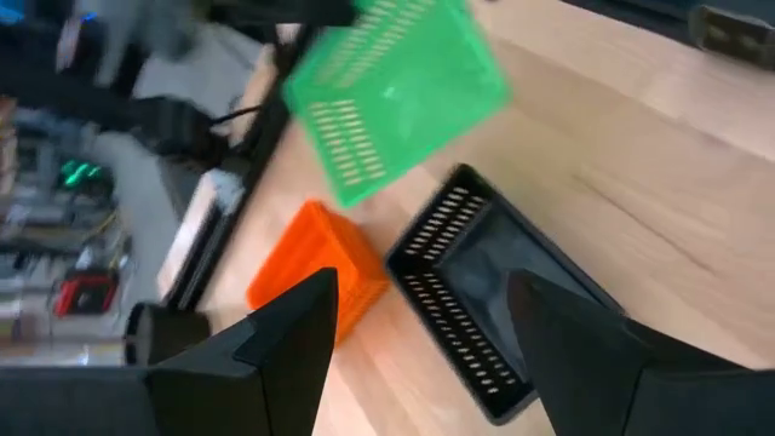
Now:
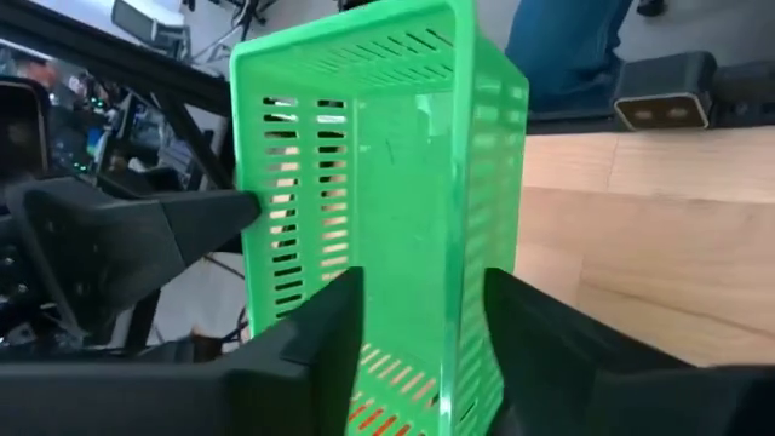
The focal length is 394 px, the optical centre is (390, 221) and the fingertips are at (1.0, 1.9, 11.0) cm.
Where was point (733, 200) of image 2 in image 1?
[743, 147]
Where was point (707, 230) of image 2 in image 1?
[702, 165]
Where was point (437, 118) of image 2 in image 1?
out of view
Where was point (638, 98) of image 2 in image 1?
[719, 12]
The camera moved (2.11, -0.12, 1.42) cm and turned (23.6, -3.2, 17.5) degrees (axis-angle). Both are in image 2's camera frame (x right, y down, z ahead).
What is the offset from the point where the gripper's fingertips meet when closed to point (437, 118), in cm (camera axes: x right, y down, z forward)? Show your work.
In image 1: out of view, so can't triangulate
Depth by eye ≈ 17.5 cm
Right of the camera = (x - centre x) × depth / focal length = (437 - 390) × 17.5 / 394 = 2.1 cm
Down from the camera = (y - centre y) × depth / focal length = (118 - 221) × 17.5 / 394 = -4.6 cm
Offset = (right, down, depth) - fingertips = (2.1, -4.6, 17.5) - (1.0, 1.9, 11.0) = (1.1, -6.5, 6.5) cm
Between the fingers? no
